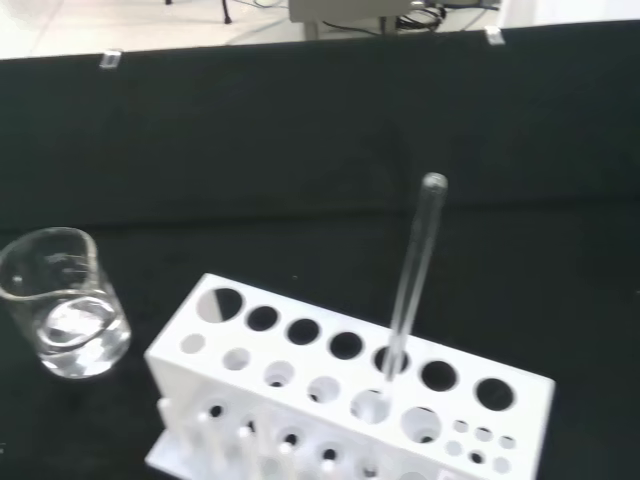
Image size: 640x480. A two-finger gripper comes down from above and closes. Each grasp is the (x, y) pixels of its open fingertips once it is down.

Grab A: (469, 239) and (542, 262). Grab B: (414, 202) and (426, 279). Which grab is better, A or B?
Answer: B

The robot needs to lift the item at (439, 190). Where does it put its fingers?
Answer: [[400, 204], [436, 279]]

